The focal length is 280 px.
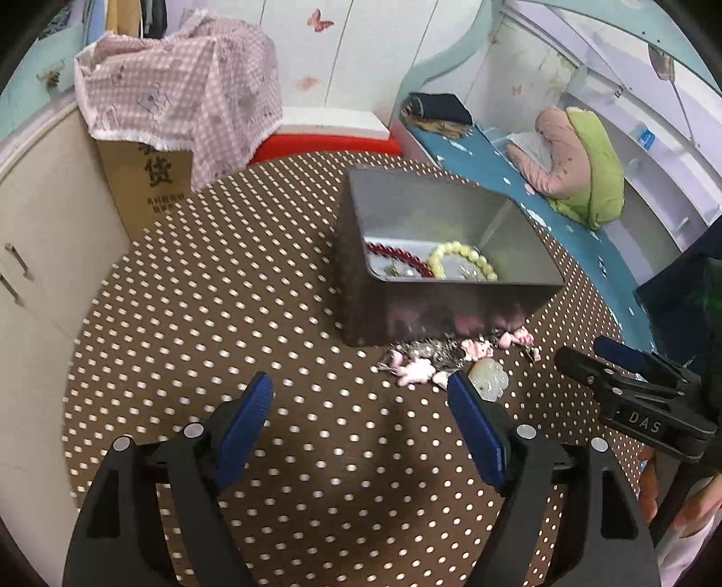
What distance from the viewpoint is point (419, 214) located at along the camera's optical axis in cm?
21.2

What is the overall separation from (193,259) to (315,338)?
11.3cm

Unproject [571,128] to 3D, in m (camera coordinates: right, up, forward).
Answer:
(1.062, 0.884, 0.907)

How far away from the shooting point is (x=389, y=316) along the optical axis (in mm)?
146

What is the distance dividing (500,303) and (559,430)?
128mm

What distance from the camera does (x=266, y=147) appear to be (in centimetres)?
100.7

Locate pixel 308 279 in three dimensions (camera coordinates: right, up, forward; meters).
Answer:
(-0.038, 0.016, 0.194)

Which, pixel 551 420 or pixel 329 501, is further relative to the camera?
pixel 551 420

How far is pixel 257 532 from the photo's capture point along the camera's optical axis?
0.100m

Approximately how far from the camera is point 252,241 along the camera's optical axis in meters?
0.202

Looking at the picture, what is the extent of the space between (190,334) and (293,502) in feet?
0.383

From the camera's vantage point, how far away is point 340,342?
174 mm

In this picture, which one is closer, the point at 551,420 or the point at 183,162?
the point at 551,420

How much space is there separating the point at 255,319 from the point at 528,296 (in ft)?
0.570

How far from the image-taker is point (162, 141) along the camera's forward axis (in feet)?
1.605

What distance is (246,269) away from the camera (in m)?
0.187

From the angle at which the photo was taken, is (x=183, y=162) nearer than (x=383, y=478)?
No
